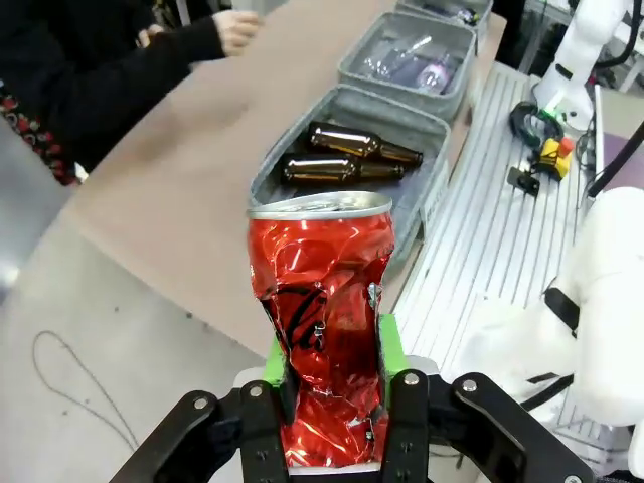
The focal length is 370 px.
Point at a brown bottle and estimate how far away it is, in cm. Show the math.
Location: (327, 136)
Opposite edges: (307, 133), (422, 156)
Size in the image = sqrt((422 - 307)^2 + (156 - 133)^2) = 117 px
True size ≈ 19.4 cm
Distance from the camera = focal length * true size / size in the image = 370 * 19.4 / 117 = 61.4 cm
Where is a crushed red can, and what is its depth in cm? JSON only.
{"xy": [320, 249], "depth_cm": 11.9}
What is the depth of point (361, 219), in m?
0.123
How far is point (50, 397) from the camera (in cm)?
117.2
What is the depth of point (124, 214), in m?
0.562
